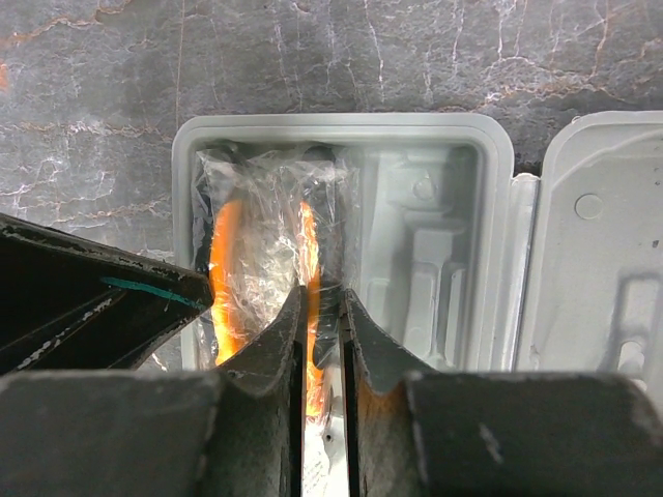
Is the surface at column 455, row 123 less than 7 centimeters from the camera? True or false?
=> False
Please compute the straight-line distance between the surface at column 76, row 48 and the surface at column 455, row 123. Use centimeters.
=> 17.4 centimeters
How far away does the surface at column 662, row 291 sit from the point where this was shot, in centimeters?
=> 13.8 centimeters
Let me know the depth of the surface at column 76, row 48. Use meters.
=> 0.184 meters
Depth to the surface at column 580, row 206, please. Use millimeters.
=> 140 millimeters
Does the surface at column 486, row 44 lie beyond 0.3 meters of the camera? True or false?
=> False
